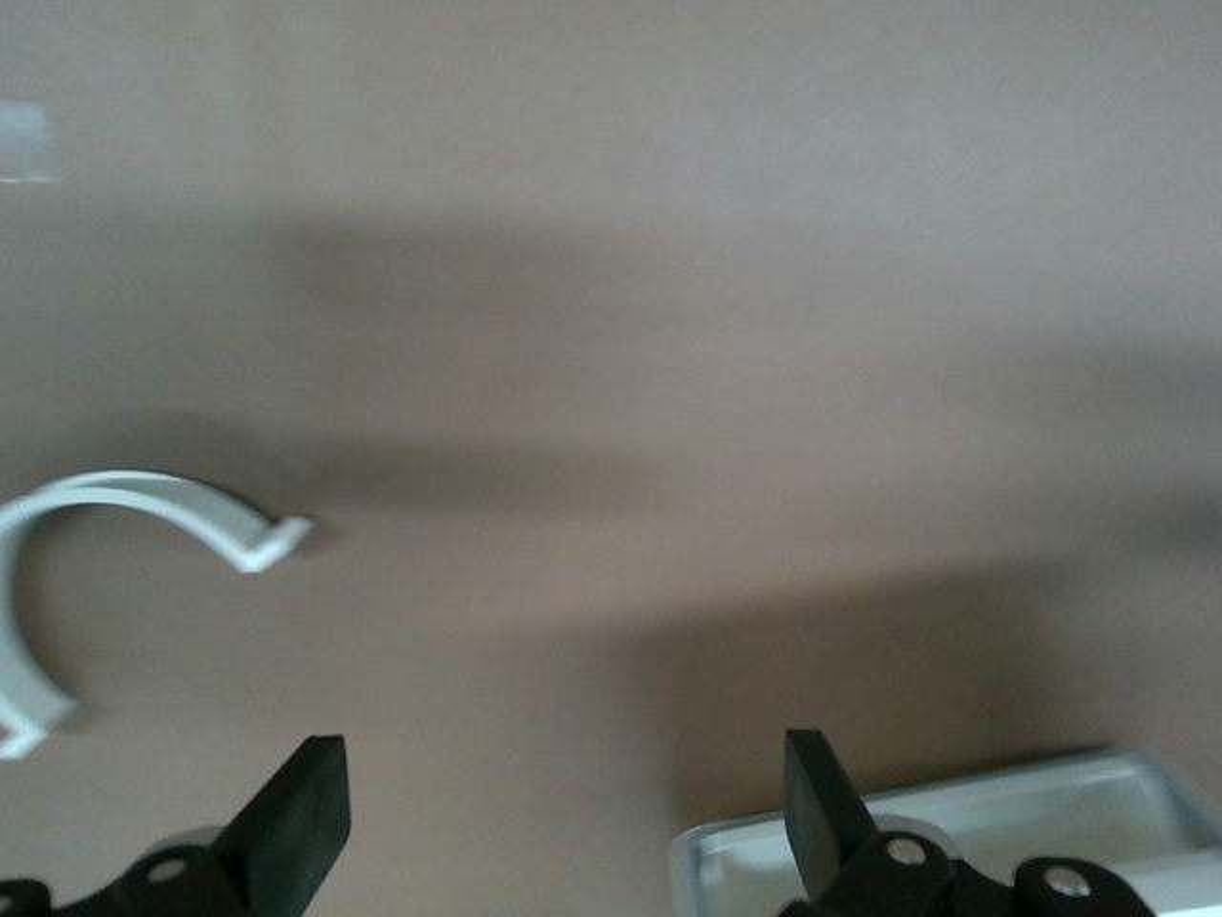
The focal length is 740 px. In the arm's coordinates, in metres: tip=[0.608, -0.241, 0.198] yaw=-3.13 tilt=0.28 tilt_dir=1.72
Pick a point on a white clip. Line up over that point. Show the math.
White clip: pixel (176, 497)
Spot straight below the gripper: (576, 442)
Error right in the picture ~ -0.187 m
Error up in the picture ~ -0.015 m
Picture right, in the arm's axes = (cos(yaw), sin(yaw)) = (cos(-3.13), sin(-3.13)) = (-1.000, -0.012)
Picture up, in the arm's axes = (-sin(yaw), cos(yaw)) = (0.012, -1.000)
Move = error right * picture right + error up * picture up = -0.187 * (-1.000, -0.012) + (-0.015) * (0.012, -1.000) = (0.187, 0.017) m
New position = tip + move = (0.608, -0.241) + (0.187, 0.017) = (0.795, -0.224) m
Length of the move = sqrt(0.187**2 + 0.017**2) = 0.188 m
Lined up to begin with (within 0.02 m)? 0.188 >= 0.02, so no
